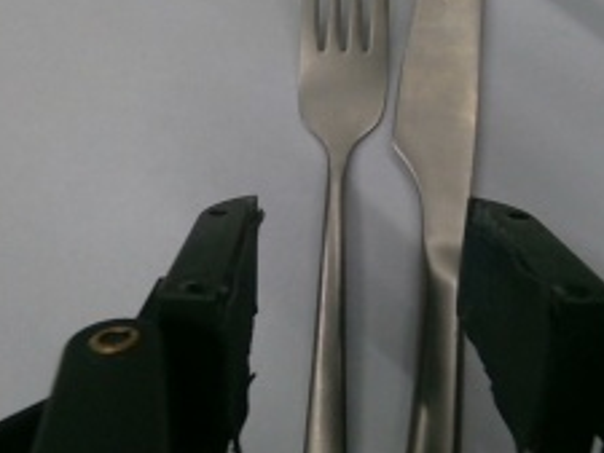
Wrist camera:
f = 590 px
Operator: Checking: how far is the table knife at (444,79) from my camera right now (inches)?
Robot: About 5.8 in.
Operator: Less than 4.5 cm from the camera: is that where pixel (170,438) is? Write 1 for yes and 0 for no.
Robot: 0
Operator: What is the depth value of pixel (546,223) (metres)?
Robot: About 0.138 m.
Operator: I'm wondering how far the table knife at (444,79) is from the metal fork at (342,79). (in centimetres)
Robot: About 2.6 cm.
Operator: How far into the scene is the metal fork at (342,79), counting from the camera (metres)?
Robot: About 0.151 m.
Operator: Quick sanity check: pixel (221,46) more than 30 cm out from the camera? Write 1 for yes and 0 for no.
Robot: 0
